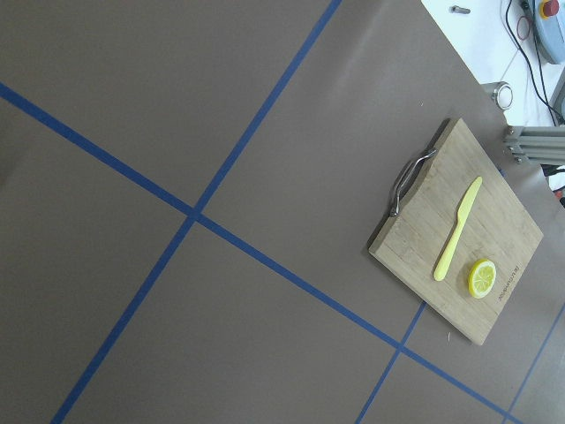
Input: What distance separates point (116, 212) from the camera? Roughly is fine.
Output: Roughly 41 centimeters.
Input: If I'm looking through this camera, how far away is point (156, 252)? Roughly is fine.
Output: Roughly 43 centimeters.
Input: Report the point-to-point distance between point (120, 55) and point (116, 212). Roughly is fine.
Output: Roughly 15 centimeters.
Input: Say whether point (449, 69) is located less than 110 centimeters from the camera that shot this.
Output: Yep.
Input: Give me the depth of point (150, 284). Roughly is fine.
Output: Roughly 44 centimeters.
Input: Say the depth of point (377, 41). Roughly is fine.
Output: Roughly 52 centimeters.
